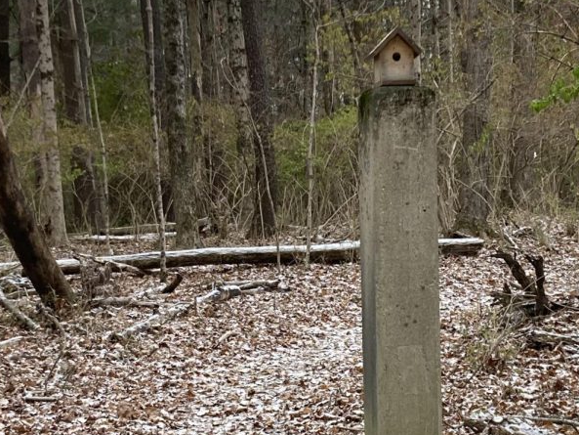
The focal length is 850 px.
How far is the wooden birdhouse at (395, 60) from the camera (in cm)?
417.2
